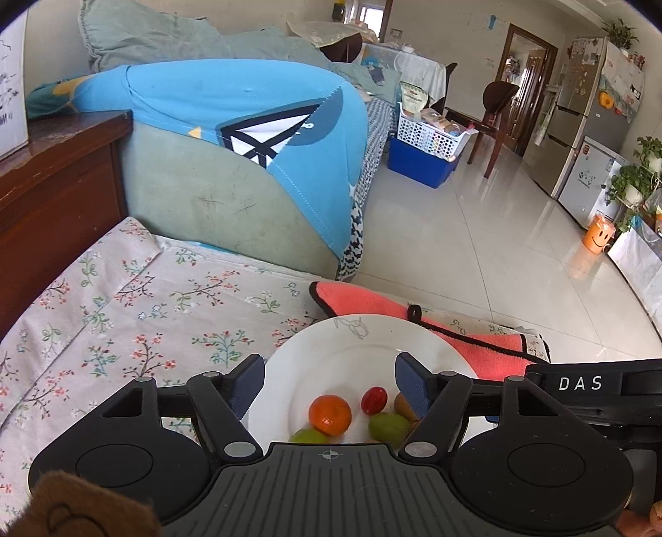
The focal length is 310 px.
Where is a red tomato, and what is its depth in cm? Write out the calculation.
Position in the image: (375, 397)
Opposite edges: (363, 412), (385, 390)
Apparent span = √((385 - 363)² + (412 - 390)²) = 31 px
Physical span ≈ 2.5 cm
Distance from the camera = focal length · physical span / apparent span = 310 · 2.5 / 31 = 25.0 cm
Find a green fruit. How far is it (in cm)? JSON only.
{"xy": [304, 435], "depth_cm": 19.9}
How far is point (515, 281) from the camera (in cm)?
109.0
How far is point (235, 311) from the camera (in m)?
0.320
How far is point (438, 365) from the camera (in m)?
0.275
